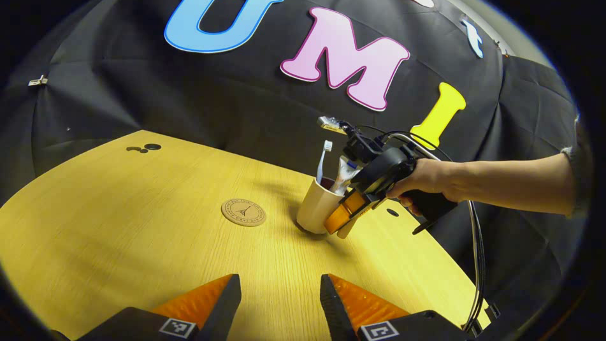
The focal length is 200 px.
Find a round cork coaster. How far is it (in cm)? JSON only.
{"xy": [243, 212], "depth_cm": 38.6}
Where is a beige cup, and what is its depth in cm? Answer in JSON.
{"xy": [316, 208], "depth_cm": 36.8}
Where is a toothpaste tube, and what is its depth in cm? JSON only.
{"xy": [345, 174], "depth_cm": 34.7}
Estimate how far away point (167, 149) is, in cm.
50.9
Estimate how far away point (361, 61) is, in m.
0.462
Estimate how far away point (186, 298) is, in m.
0.099
